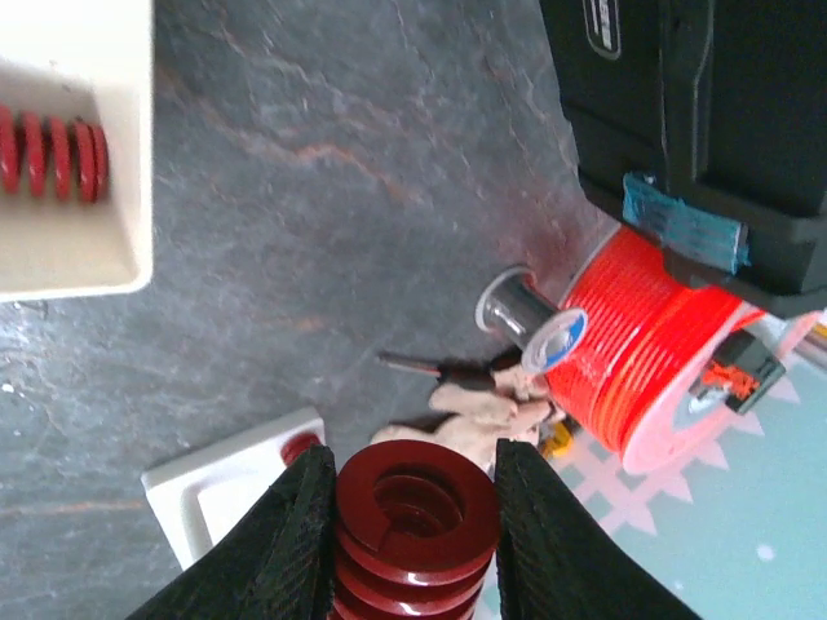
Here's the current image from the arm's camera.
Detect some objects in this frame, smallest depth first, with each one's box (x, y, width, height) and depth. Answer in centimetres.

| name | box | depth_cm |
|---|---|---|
| red wire spool | [330, 440, 170, 180] | 9.0 |
| white tray | [0, 0, 152, 301] | 18.3 |
| black plastic toolbox | [540, 0, 287, 316] | 21.5 |
| solder wire spool | [474, 265, 114, 110] | 39.6 |
| red wire spool | [547, 227, 214, 246] | 42.4 |
| black screwdriver | [377, 351, 119, 40] | 43.8 |
| beige work glove | [371, 367, 182, 104] | 50.0 |

